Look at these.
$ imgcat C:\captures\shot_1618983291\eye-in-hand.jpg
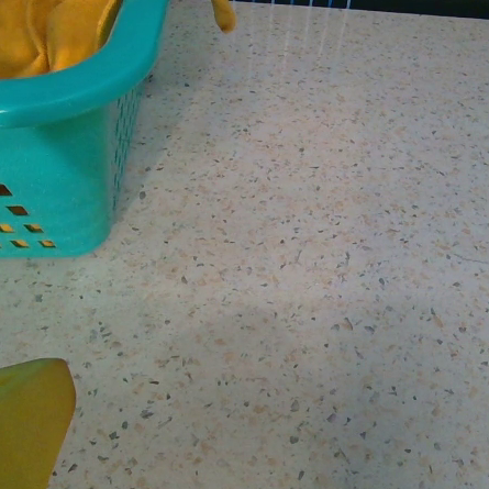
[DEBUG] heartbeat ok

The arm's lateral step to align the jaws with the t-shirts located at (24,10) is 10.4 centimeters left.
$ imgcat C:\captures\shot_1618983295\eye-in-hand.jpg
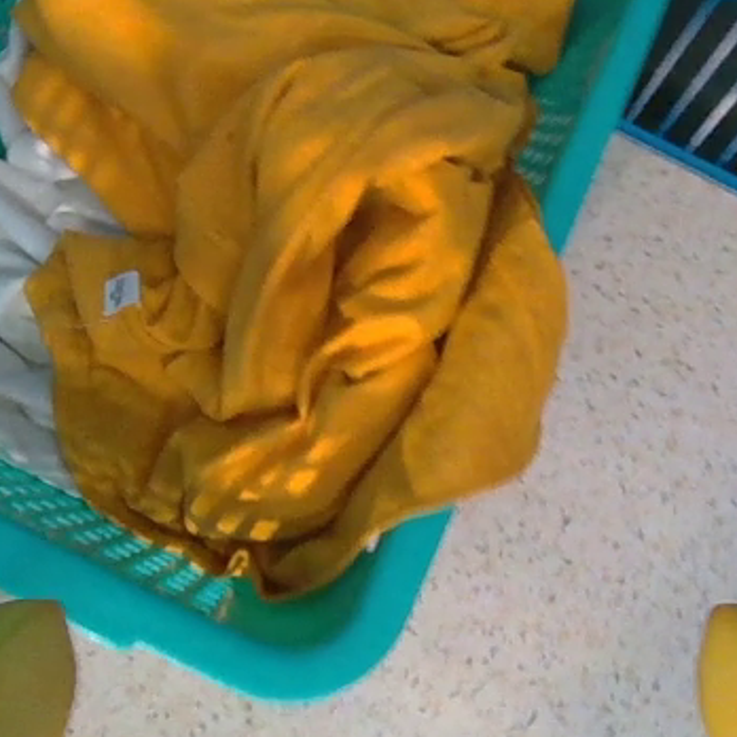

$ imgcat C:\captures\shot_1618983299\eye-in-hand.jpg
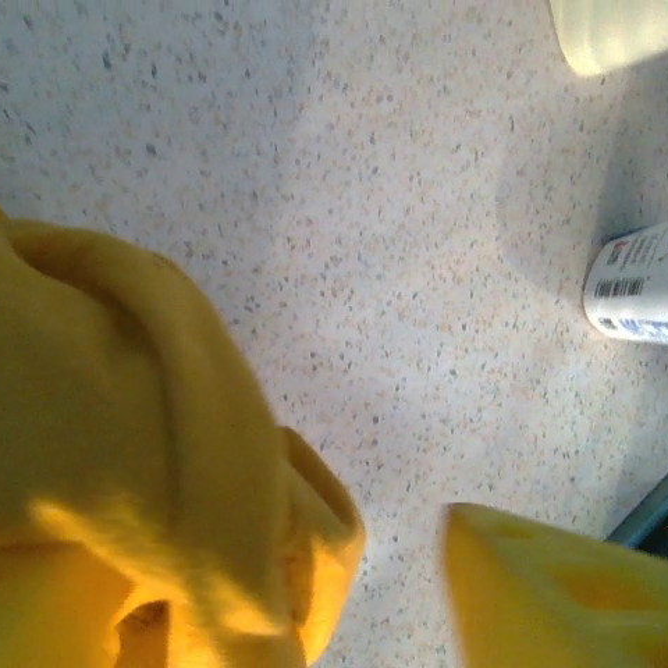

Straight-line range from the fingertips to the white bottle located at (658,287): 26.0 centimeters.
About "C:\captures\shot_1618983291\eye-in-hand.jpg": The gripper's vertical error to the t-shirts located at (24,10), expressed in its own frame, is 7.3 centimeters up.
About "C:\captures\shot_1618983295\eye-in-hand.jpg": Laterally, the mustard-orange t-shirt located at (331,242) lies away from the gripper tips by 1.7 centimeters left.
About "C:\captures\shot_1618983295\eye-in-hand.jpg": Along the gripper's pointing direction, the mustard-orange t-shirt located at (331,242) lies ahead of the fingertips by 18.1 centimeters.
